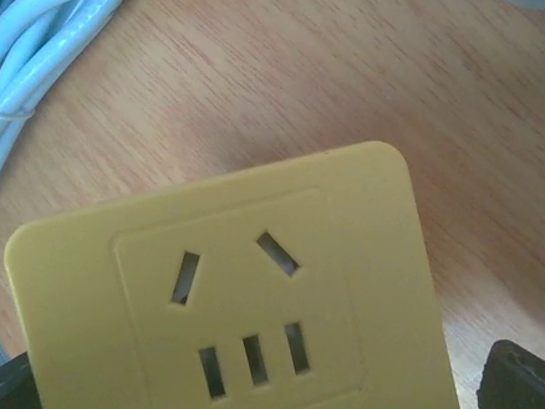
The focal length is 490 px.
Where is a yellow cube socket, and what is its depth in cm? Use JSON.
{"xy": [234, 331], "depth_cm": 6.8}
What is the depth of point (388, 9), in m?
0.114
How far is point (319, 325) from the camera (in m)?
0.069
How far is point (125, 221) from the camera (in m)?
0.067
